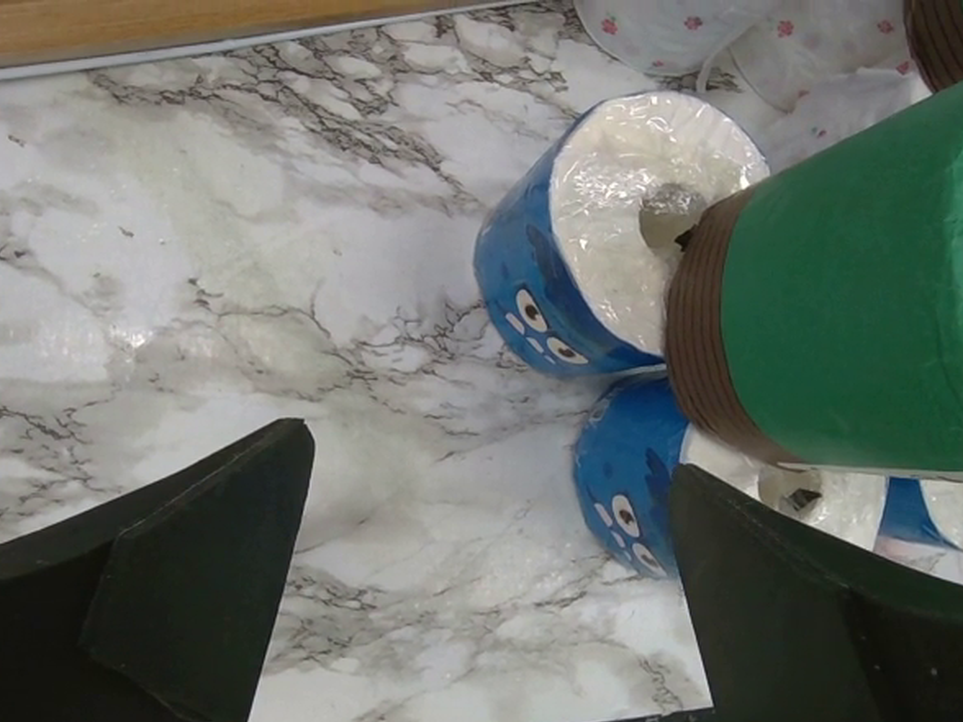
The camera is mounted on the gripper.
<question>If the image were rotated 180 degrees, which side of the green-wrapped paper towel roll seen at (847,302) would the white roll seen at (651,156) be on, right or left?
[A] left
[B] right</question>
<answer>[B]</answer>
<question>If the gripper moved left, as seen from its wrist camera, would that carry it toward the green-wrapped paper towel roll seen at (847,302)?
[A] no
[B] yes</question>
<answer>[A]</answer>
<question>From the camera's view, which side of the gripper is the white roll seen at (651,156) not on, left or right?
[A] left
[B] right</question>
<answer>[A]</answer>
